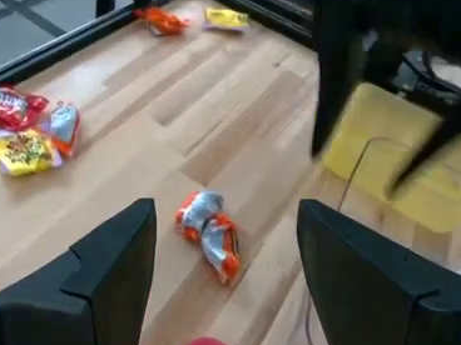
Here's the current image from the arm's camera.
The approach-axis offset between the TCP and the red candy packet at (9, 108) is 35cm.
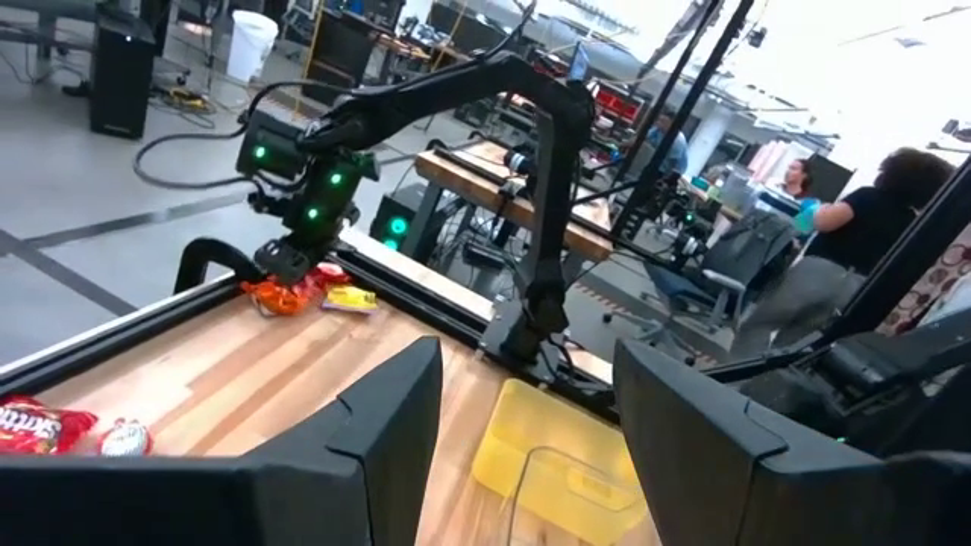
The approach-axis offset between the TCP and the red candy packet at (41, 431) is 21cm.
